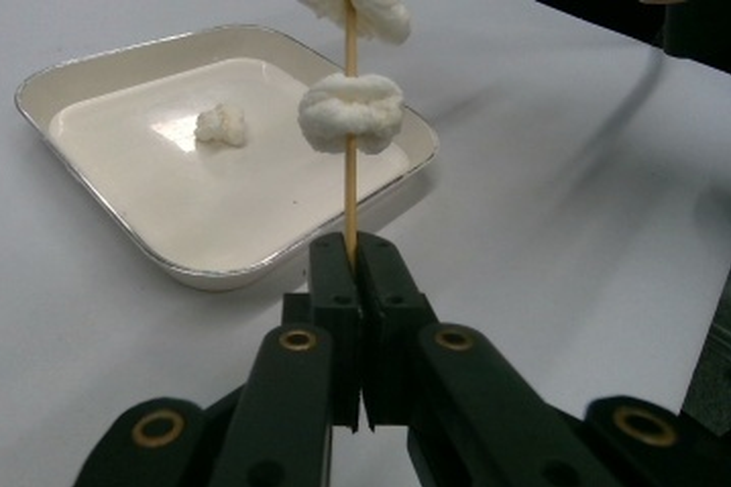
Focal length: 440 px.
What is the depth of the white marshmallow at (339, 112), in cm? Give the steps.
Actual span ≈ 2.0 cm
Edges: (300, 111), (402, 116)
Span in pixels = √((402 - 300)² + (116 - 111)²) = 102 px
Depth = focal length × actual span / span in pixels = 440 × 2.0 / 102 = 8.6 cm
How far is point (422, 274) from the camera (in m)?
0.18
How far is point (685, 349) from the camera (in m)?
0.17
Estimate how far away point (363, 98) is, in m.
0.09
